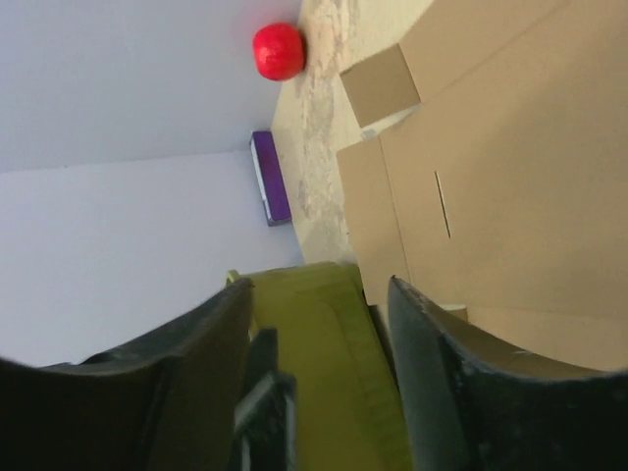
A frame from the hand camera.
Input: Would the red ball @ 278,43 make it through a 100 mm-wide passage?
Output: Yes.
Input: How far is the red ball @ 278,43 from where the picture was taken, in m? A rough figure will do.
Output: 0.52 m.
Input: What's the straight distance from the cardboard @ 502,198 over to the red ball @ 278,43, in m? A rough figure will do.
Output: 0.39 m.
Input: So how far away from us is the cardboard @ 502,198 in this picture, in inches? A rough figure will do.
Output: 11 in.
